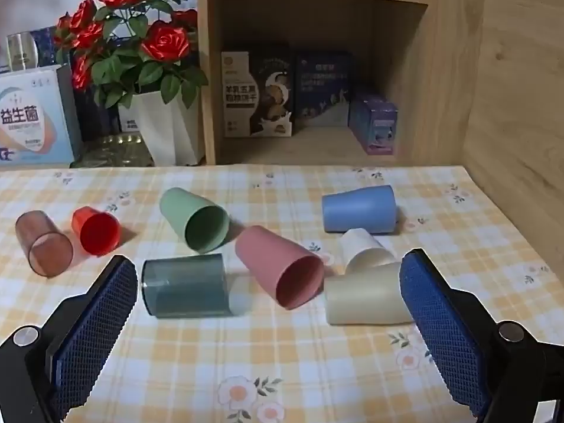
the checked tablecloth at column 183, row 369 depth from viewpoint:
32.7 cm
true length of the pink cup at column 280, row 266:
12.3 cm
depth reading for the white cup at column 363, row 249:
41.4 cm
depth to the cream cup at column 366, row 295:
35.8 cm
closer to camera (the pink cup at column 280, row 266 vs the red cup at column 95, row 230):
the pink cup
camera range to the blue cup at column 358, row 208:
51.1 cm
